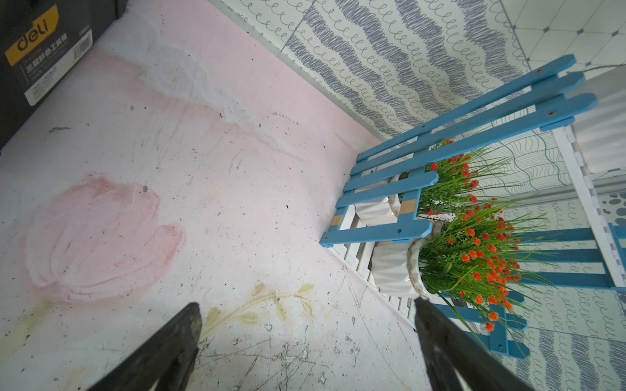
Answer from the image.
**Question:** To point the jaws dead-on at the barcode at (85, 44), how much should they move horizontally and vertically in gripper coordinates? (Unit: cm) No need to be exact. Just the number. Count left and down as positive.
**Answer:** (+21, -11)

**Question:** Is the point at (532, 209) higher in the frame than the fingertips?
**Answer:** yes

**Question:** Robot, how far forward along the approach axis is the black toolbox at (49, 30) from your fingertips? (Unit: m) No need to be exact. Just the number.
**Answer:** 0.13

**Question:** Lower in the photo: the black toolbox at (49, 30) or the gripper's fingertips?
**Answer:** the gripper's fingertips

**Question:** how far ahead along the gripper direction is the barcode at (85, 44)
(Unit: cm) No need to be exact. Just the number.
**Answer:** 19

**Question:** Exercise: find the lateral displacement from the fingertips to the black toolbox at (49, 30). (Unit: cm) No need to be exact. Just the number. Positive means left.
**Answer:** +19

